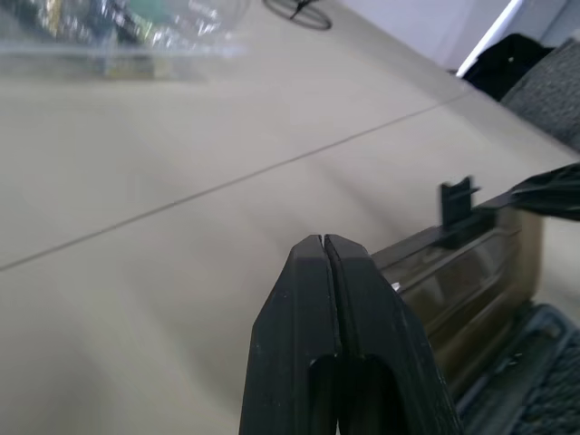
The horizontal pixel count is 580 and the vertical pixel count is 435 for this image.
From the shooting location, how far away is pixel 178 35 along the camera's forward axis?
31.5 centimetres

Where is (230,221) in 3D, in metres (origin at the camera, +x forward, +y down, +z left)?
(0.225, 0.002, 0.037)

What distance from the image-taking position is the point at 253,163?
273 mm

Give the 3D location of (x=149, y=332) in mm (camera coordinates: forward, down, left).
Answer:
(162, 52, 63)

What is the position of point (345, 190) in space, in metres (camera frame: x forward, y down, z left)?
(0.289, -0.023, -0.046)

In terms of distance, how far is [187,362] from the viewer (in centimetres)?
15.9

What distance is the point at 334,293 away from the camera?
68 millimetres

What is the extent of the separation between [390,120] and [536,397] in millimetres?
314

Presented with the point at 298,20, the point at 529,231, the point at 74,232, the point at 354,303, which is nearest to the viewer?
the point at 354,303

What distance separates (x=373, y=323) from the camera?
6.2 cm

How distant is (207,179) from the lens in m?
0.244

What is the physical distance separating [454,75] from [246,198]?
643 mm

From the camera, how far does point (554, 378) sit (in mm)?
206

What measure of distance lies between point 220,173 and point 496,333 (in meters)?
0.206

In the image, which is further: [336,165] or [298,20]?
[298,20]

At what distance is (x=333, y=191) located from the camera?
0.283 meters

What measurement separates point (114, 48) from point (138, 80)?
0.029 m

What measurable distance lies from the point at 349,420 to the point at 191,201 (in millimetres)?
185

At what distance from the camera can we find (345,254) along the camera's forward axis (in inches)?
3.10

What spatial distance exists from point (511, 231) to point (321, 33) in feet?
1.544

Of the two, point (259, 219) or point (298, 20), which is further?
point (298, 20)

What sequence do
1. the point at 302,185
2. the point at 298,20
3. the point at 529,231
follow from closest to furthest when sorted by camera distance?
the point at 529,231
the point at 302,185
the point at 298,20

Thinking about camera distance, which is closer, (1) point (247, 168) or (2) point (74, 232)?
(2) point (74, 232)
